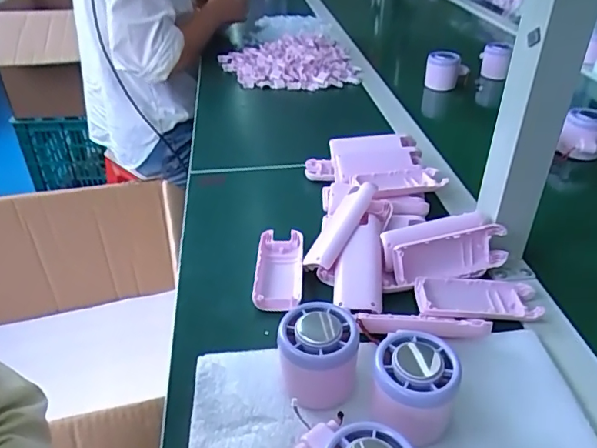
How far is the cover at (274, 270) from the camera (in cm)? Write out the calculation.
Edge pixels: (272, 229), (270, 311)
Physical size ≈ 7.8 cm
Apparent size = √((272 - 270)² + (311 - 229)²) = 82 px
Focal length ≈ 510 px
Distance from the camera = focal length · physical size / apparent size = 510 · 7.8 / 82 = 48.5 cm
